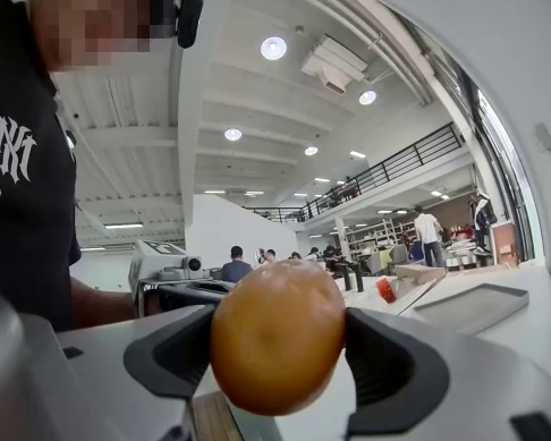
What's the distance between point (308, 104) and the food at pixel (277, 337)? Tell me briefly.
Answer: My estimate is 5.59 metres.
What is the depth value of the food at pixel (277, 337)? Tell me briefly.
Answer: I'd estimate 0.08 metres.
At what distance from the camera does point (308, 104) appear? Tell me briefly.
Answer: Its depth is about 4.38 metres.
What's the length of the vector from point (249, 158) to point (383, 90)? Tell me briefly.
Answer: About 4.84 metres apart.
